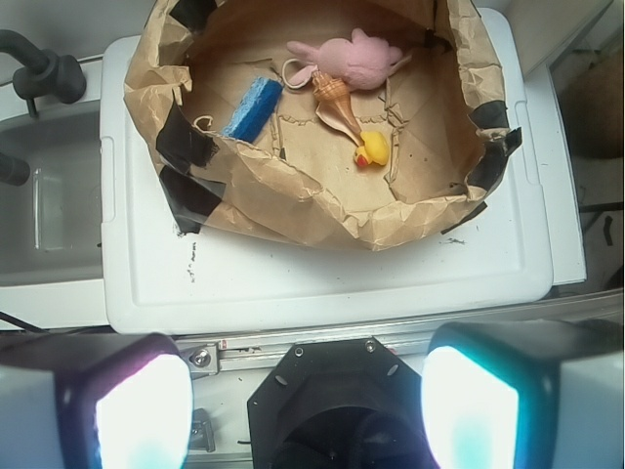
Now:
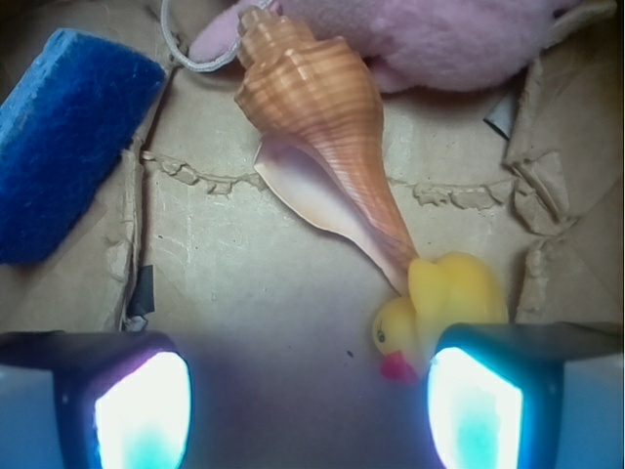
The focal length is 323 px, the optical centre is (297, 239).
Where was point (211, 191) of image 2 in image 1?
[299, 124]
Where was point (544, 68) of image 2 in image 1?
[390, 81]
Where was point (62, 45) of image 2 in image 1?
[263, 81]
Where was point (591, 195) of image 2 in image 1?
[411, 114]
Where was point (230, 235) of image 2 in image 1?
[307, 136]
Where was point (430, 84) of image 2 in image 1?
[360, 88]
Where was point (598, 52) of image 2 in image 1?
[412, 71]
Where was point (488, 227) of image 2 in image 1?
[382, 126]
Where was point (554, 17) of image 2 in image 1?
[391, 66]
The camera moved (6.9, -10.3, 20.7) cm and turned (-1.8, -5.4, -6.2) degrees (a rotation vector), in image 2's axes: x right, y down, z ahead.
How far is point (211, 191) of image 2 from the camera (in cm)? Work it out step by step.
Match in image 1: (299, 124)
Lens distortion: small
Without the rotation = (299, 124) rotated by (1.8, 5.4, 6.2) degrees = (343, 114)
Parallax in x = 343 - 211 = 132 px
Pixels from centre = 343 - 297 = 46 px
Depth = (focal length * move right - pixels from centre * move ahead) / parallax = (323 * 6.9 - 46 * 20.7) / 132 = (2228.7 - 952.2) / 132 = 1276.5 / 132 = 9.7 cm
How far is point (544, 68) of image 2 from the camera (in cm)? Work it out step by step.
Match in image 1: (390, 81)
Lens distortion: too large to triangulate
Depth by eye ~ 7.9 cm
